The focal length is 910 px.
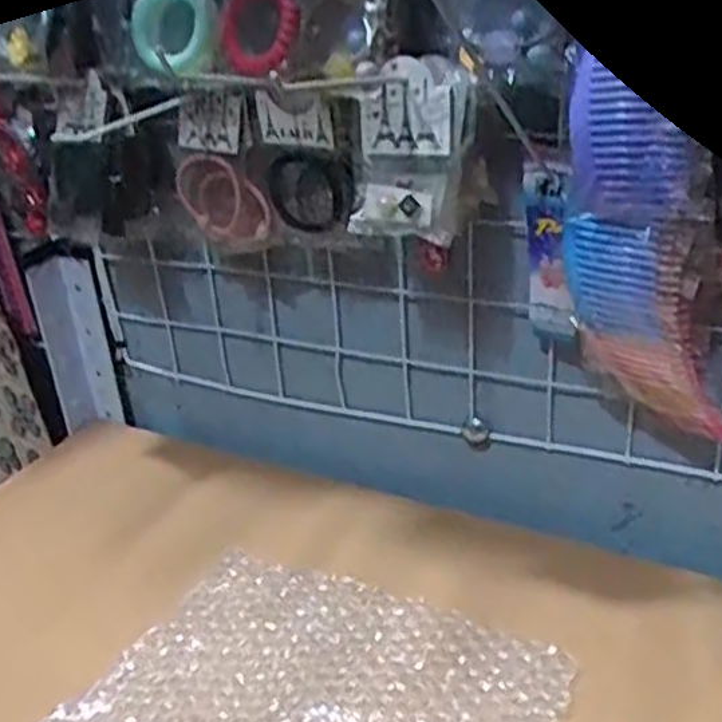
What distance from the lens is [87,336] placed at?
721mm

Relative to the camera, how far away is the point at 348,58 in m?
0.447

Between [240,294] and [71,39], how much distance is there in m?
0.199

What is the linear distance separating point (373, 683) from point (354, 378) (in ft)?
0.705

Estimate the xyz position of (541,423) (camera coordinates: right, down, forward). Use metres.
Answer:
(0.113, 0.039, 0.569)

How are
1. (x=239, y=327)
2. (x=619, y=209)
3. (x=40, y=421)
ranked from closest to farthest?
(x=619, y=209) → (x=239, y=327) → (x=40, y=421)

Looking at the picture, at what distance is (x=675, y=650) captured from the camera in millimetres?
480

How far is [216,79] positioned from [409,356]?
206mm

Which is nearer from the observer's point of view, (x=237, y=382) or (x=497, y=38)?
(x=497, y=38)

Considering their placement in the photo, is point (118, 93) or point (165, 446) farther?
point (165, 446)

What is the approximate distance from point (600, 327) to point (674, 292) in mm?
43

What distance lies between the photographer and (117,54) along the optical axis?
1.859 feet

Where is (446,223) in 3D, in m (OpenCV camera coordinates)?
(0.043, -0.070, 0.462)

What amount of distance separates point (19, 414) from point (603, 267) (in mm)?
551

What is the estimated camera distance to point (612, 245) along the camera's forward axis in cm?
43.2

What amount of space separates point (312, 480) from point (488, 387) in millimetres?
162

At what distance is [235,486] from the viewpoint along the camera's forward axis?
0.664 meters

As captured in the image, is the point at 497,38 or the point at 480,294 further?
the point at 480,294

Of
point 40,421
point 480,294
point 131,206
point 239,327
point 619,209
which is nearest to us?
point 619,209

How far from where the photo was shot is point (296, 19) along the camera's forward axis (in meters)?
0.464

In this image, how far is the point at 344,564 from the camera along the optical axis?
0.575 m

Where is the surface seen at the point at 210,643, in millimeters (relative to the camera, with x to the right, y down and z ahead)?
(-85, 161, 515)

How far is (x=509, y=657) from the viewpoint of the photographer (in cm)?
48.8
